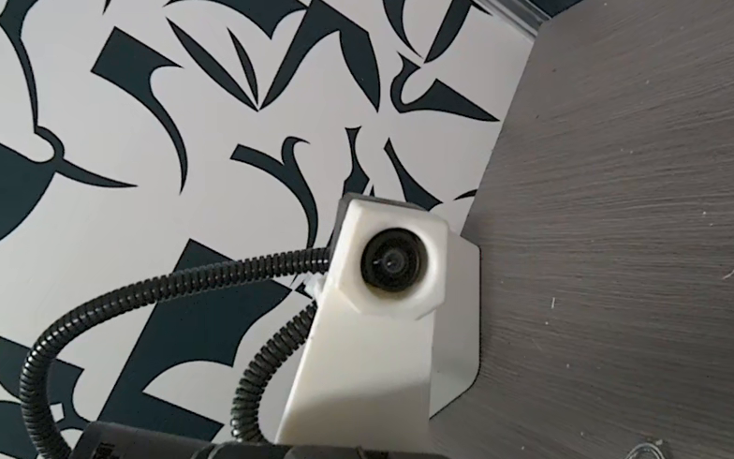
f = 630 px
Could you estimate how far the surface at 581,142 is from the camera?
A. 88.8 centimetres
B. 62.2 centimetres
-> B.
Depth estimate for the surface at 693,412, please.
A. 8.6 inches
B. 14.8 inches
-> B.
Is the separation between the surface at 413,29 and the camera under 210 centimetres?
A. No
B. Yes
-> B.
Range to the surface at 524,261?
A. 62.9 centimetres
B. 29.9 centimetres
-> A.
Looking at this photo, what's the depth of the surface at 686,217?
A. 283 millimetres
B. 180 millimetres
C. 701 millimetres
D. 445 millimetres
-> D.
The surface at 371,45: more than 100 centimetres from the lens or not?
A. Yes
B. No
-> B.
